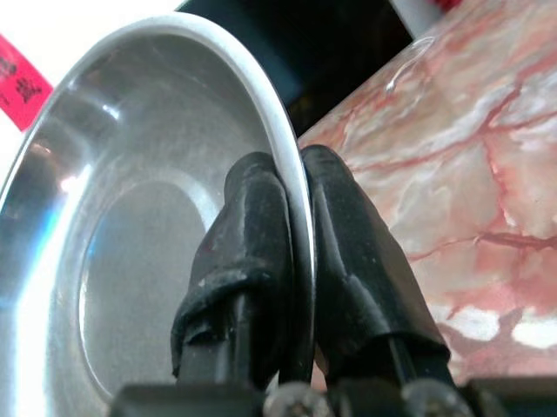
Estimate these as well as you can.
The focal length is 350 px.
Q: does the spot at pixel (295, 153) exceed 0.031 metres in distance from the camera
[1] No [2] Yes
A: 2
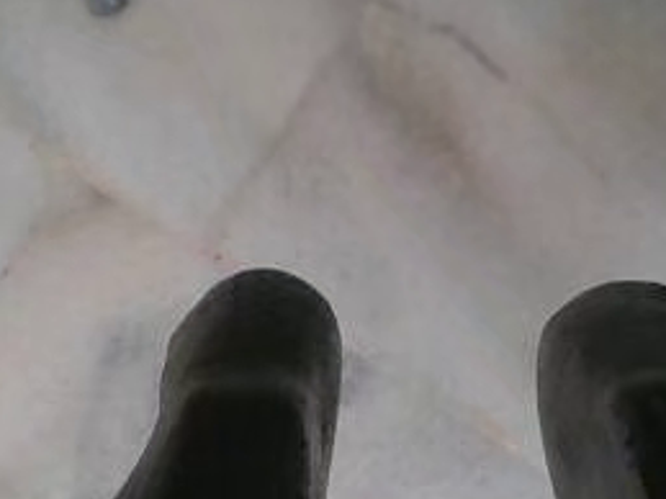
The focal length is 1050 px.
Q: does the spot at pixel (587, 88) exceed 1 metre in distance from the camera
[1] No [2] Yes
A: 1
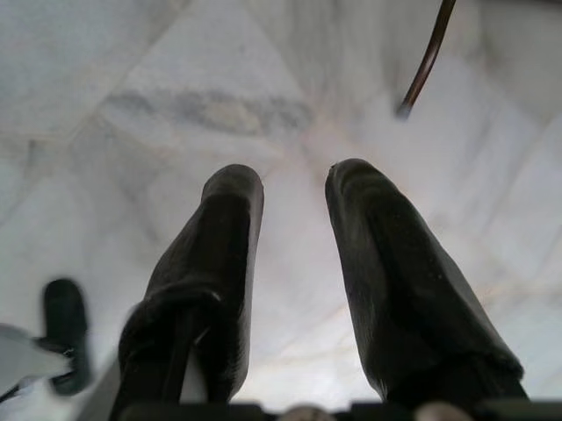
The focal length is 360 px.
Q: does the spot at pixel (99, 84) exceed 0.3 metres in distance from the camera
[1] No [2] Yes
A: 2
